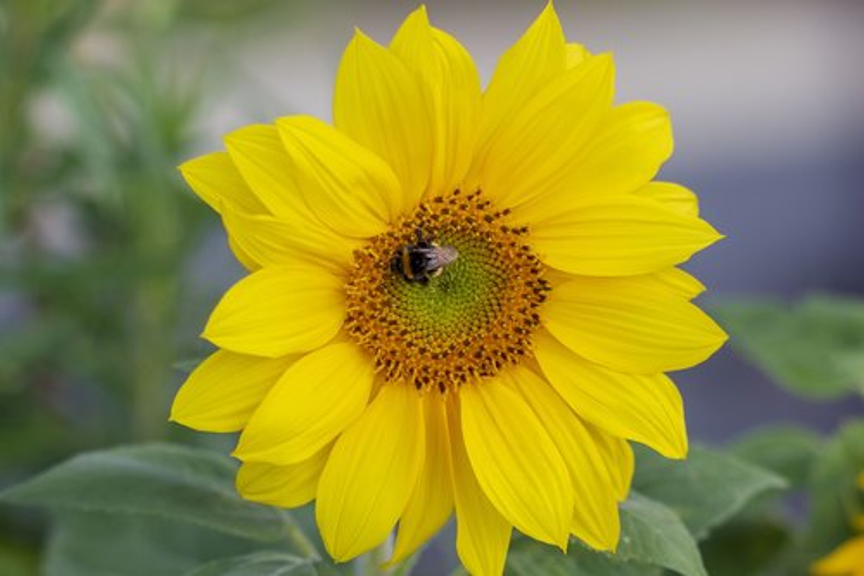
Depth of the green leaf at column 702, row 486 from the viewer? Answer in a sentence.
It's roughly 521 millimetres from the lens.
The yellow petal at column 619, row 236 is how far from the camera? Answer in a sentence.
It's roughly 468 millimetres from the lens.
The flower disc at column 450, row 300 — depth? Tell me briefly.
503 millimetres.
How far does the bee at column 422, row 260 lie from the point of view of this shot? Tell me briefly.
Close to 484 millimetres.
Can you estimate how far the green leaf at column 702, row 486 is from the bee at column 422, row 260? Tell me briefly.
Somewhere around 96 millimetres.
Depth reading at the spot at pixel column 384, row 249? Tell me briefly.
Approximately 488 millimetres.
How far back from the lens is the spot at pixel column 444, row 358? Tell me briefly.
About 495 millimetres from the camera.
